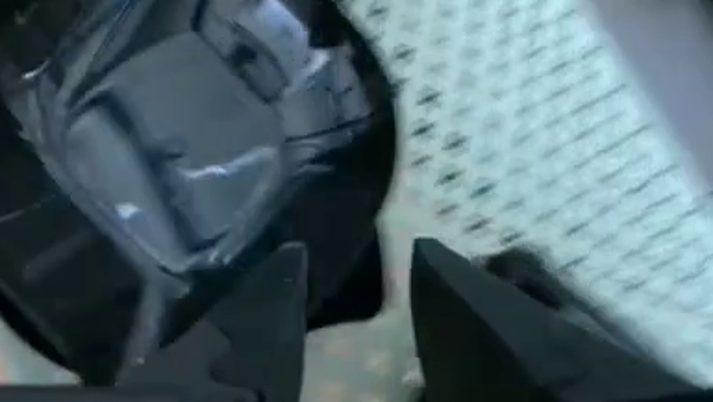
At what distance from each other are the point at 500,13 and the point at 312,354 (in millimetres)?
136

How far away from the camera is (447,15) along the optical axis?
19.9 cm

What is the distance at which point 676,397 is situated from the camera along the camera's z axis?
0.044 meters

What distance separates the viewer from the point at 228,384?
0.189 ft

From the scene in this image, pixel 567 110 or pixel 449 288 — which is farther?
pixel 567 110

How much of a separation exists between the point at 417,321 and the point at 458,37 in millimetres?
124

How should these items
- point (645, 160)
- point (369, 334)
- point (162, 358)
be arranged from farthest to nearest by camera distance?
point (645, 160) → point (369, 334) → point (162, 358)

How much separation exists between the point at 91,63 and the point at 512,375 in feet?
0.299

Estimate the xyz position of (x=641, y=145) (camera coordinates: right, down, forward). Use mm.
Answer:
(99, -20, 217)

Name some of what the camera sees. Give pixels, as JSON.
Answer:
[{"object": "stand plate", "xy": [165, 139]}]

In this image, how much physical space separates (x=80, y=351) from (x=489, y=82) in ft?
0.485

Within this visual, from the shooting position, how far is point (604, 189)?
203 mm

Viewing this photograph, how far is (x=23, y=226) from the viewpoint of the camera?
0.099m

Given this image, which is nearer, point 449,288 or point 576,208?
point 449,288

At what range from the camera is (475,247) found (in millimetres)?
174

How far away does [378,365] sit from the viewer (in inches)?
5.90

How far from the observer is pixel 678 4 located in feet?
6.568

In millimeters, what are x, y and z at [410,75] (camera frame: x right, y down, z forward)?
(16, -39, 184)
